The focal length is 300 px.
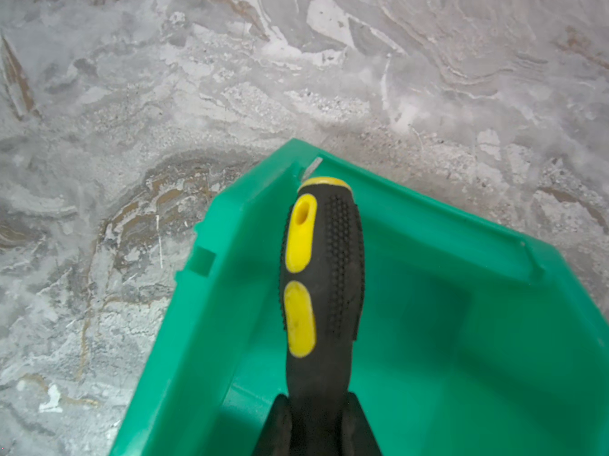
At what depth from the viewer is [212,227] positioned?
0.277ft

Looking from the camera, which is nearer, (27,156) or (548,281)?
(548,281)

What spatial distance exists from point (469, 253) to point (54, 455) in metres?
0.220

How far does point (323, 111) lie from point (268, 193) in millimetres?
91

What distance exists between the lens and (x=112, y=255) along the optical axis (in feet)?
0.549

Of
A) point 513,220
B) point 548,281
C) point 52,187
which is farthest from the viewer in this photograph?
point 52,187

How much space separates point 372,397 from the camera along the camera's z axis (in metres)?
0.146

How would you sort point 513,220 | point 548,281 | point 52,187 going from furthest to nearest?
point 52,187 → point 513,220 → point 548,281

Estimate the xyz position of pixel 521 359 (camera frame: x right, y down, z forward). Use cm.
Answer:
(7.8, 4.4, 10.5)

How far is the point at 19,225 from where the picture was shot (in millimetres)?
174

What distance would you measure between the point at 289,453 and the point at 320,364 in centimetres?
2.0

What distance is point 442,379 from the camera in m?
0.145

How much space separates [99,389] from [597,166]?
0.282 m

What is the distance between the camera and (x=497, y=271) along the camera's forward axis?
11.2cm

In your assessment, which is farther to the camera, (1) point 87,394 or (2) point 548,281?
(1) point 87,394

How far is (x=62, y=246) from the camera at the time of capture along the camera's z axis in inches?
6.70

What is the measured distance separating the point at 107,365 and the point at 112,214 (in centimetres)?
7.5

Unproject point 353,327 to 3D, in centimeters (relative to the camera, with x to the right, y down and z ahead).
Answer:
(1.4, 2.6, 8.4)

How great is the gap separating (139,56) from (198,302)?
0.538ft

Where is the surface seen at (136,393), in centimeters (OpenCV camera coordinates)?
(-4.4, 4.1, 8.0)

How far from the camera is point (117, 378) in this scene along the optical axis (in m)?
0.159

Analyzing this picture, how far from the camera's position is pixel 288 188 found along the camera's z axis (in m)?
0.114

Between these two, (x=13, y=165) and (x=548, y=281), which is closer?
(x=548, y=281)
